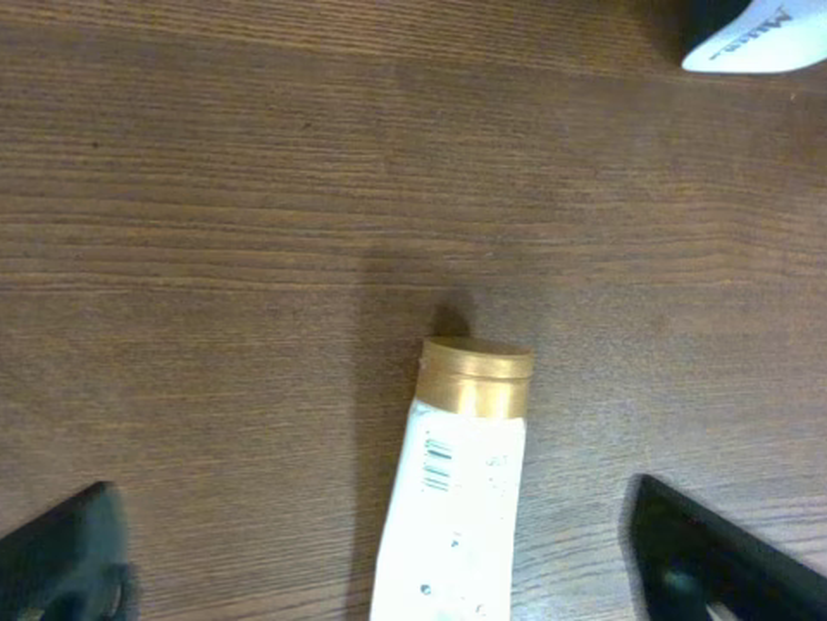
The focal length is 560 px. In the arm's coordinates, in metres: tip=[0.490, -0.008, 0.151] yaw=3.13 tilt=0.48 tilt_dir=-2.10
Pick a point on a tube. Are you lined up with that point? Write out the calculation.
Tube: pixel (447, 544)
Where the gripper would land: (286, 369)
Gap right in the image ≈ 0.065 m
Gap up in the image ≈ -0.071 m
Image right, in the arm's axes = (cos(yaw), sin(yaw)) = (cos(3.13), sin(3.13)) = (-1.000, 0.012)
Image up, in the arm's axes = (-sin(yaw), cos(yaw)) = (-0.012, -1.000)
Move = gap right · image right + gap up · image up = 0.065 · (-1.000, 0.012) + (-0.071) · (-0.012, -1.000) = (-0.064, 0.072) m
Goal = tip + move = (0.490, -0.008) + (-0.064, 0.072) = (0.426, 0.064) m
Length of the move = √((-0.064)² + 0.072²) = 0.096 m
Lined up (within 0.02 m)? 0.096 ≥ 0.02, so no
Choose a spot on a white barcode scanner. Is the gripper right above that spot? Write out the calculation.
White barcode scanner: pixel (757, 35)
Where the gripper would land: (286, 369)
Gap right in the image ≈ 0.210 m
Gap up in the image ≈ 0.156 m
Image right, in the arm's axes = (cos(yaw), sin(yaw)) = (cos(3.13), sin(3.13)) = (-1.000, 0.012)
Image up, in the arm's axes = (-sin(yaw), cos(yaw)) = (-0.012, -1.000)
Move = gap right · image right + gap up · image up = 0.210 · (-1.000, 0.012) + 0.156 · (-0.012, -1.000) = (-0.212, -0.153) m
Goal = tip + move = (0.490, -0.008) + (-0.212, -0.153) = (0.278, -0.161) m
Length of the move = √((-0.212)² + (-0.153)²) = 0.261 m
Lined up (within 0.02 m)? 0.261 ≥ 0.02, so no
